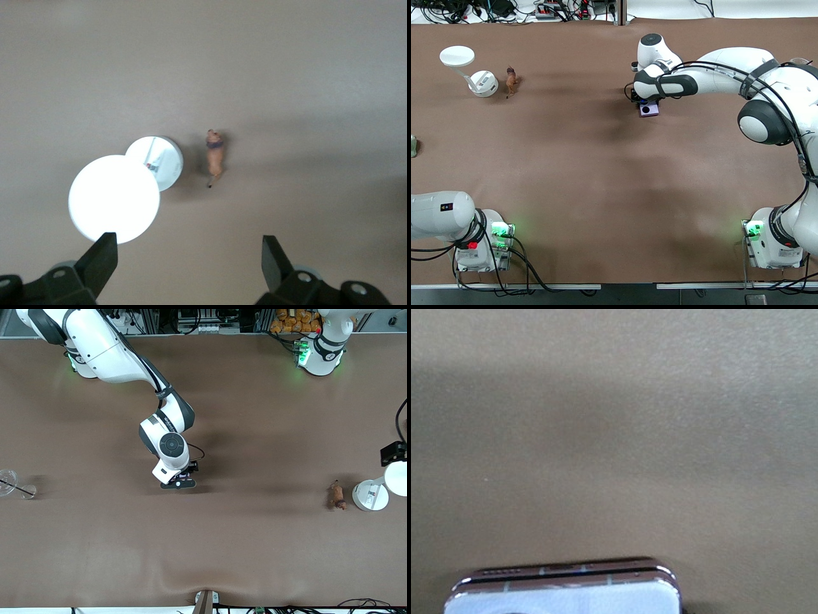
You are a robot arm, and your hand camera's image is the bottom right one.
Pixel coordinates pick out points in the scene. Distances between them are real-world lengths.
The distance of point (814, 372) from point (808, 566) is about 64 mm.
From the viewpoint of this photo, point (808, 566) is 145 mm away.
The direct distance between point (695, 592) and point (451, 419) works out to 98 mm.
From where the picture was taken, point (622, 345) is about 127 mm away.
